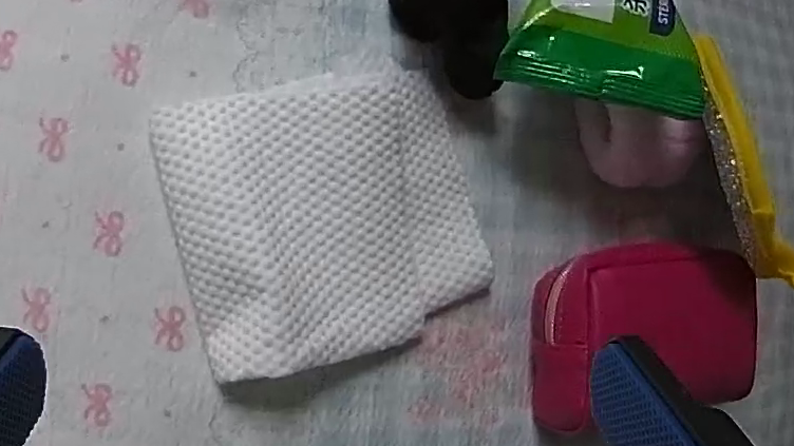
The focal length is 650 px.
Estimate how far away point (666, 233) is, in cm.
26.9
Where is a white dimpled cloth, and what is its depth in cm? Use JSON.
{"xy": [322, 217], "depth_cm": 22.5}
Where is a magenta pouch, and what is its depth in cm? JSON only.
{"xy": [686, 298], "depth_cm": 22.3}
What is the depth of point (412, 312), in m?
0.230
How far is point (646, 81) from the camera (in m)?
0.205
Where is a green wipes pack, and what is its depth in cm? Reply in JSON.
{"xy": [598, 32], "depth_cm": 20.9}
